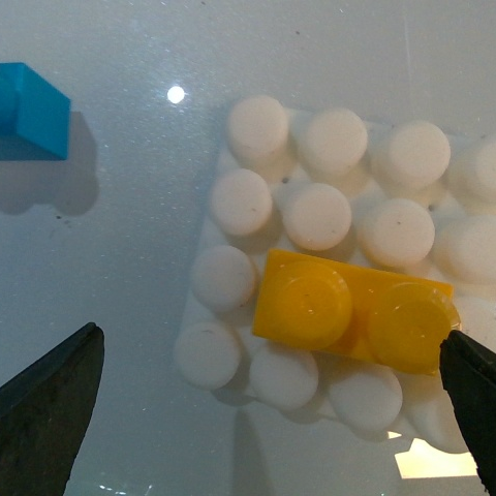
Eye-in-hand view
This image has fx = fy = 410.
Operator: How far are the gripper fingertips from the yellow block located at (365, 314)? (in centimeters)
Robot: Approx. 4.5 cm
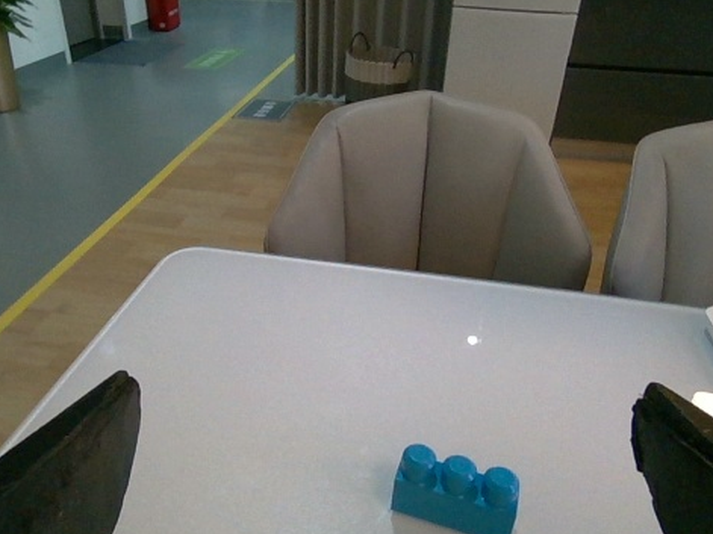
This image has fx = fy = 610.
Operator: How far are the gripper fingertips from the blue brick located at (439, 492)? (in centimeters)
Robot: Approx. 39.2 cm
